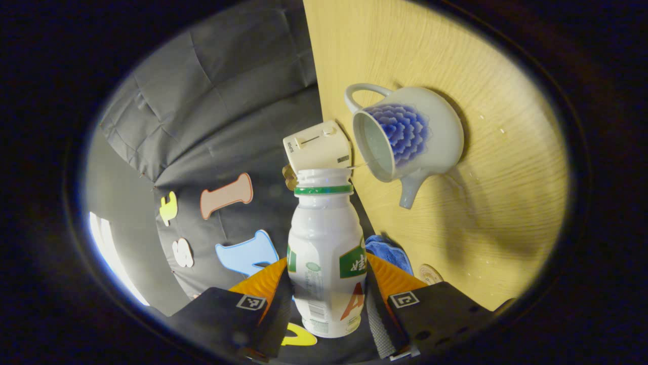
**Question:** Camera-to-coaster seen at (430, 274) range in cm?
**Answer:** 21.9

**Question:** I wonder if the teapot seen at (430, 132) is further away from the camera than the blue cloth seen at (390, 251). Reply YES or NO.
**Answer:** NO

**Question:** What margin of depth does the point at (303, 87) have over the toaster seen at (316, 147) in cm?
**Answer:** 21.6

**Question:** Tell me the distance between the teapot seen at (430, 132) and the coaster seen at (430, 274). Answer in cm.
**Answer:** 29.6

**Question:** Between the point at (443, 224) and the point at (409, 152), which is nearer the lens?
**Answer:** point at (409, 152)

